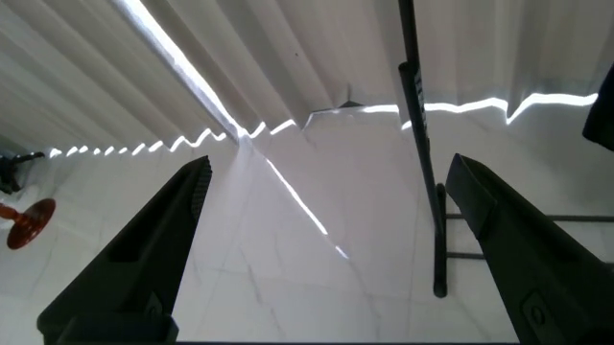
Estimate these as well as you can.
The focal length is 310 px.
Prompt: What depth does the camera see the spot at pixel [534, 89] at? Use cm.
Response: ~115.5 cm

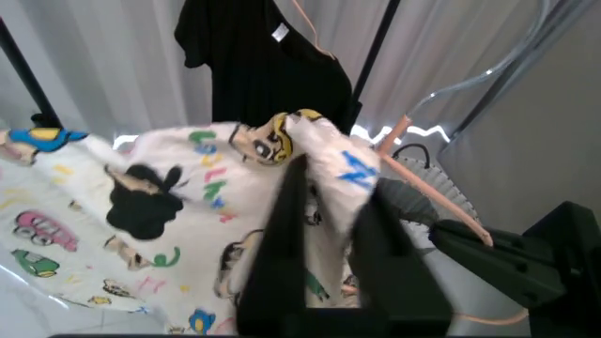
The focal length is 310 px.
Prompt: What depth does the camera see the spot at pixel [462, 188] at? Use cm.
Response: ~170.8 cm

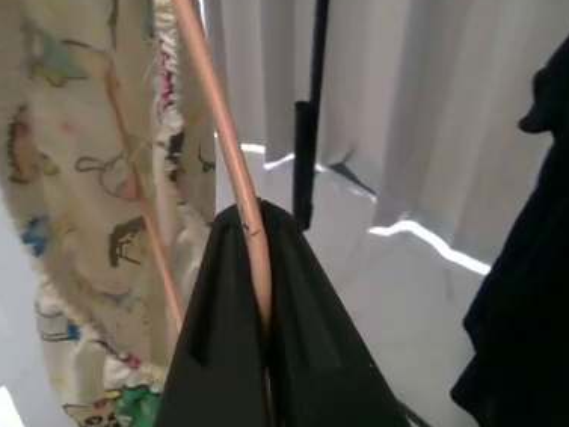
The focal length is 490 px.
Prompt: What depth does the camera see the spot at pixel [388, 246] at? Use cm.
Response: ~161.9 cm

